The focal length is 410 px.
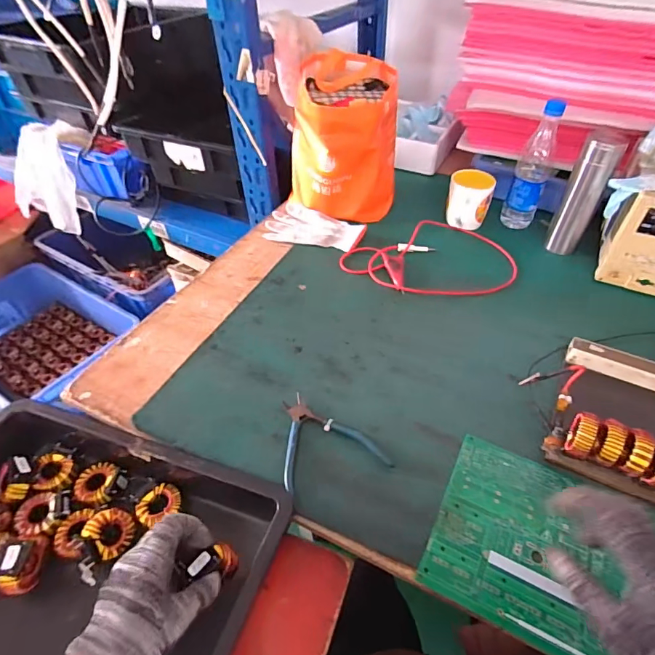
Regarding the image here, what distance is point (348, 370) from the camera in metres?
0.586

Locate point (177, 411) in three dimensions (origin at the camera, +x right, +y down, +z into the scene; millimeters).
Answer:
(-192, 110, 548)

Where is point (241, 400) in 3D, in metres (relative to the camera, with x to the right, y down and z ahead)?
(-0.112, 0.099, 0.558)

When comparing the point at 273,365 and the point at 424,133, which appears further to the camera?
the point at 424,133

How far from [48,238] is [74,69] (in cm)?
94.9

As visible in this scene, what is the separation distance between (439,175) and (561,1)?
1.219ft

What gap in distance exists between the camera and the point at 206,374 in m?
0.589

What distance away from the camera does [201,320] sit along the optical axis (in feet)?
2.156

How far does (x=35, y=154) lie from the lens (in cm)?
122.0

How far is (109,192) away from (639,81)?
1273 mm

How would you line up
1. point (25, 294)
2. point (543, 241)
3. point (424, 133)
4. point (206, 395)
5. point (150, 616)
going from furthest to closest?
point (25, 294), point (424, 133), point (543, 241), point (206, 395), point (150, 616)

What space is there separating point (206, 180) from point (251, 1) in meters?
0.444

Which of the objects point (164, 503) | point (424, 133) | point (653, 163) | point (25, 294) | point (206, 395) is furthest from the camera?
point (25, 294)

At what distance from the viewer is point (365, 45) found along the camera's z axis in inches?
45.14

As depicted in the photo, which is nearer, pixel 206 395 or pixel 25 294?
pixel 206 395

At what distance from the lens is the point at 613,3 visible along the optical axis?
708mm

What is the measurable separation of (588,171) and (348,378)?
528 millimetres

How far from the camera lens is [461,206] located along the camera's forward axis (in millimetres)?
776

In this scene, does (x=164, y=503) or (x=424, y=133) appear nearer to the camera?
(x=164, y=503)

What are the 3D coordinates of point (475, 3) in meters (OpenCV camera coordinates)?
(0.287, -0.624, 0.798)

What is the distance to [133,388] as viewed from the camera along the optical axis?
22.63 inches

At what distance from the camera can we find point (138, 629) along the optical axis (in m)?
0.299

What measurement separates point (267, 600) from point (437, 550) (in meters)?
0.178
